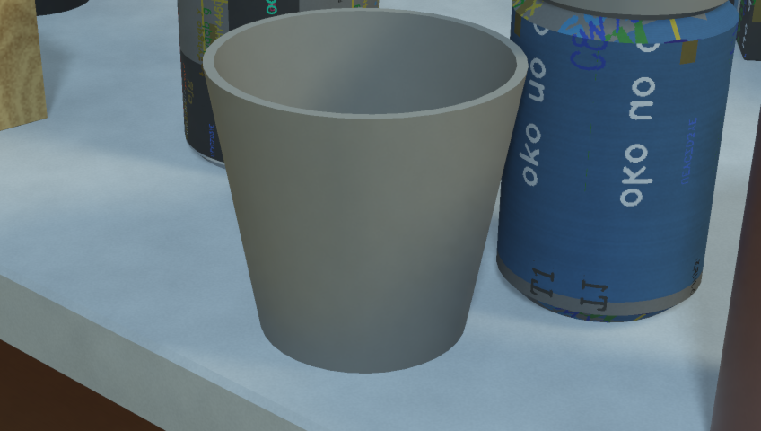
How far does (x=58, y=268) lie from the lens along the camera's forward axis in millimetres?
412

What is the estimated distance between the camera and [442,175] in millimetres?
329

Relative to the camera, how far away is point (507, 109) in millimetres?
335

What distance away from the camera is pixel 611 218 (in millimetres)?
365

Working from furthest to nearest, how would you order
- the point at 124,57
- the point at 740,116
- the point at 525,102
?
the point at 124,57 → the point at 740,116 → the point at 525,102

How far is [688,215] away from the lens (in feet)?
1.221

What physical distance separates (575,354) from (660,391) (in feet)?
0.090

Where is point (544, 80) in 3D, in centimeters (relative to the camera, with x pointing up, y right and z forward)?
(3.7, 4.5, 35.8)

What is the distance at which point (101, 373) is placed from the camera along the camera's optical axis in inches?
15.52

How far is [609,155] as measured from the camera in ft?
1.171

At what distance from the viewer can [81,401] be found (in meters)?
1.436

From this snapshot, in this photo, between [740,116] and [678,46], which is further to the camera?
[740,116]

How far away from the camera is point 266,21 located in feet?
1.242

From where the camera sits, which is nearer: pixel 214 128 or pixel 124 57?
pixel 214 128

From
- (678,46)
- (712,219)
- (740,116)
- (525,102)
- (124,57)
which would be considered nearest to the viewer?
(678,46)

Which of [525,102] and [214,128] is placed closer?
[525,102]

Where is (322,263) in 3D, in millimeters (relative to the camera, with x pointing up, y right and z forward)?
(-13, -15, 340)

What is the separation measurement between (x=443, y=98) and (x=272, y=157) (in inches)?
3.10

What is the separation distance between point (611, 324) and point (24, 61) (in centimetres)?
25.7

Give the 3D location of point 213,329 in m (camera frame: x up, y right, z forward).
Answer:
(-0.033, -0.049, 0.381)

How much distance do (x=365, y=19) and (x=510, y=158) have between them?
0.197ft

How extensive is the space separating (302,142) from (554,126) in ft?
0.259

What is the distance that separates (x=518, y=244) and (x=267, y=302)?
7.8cm
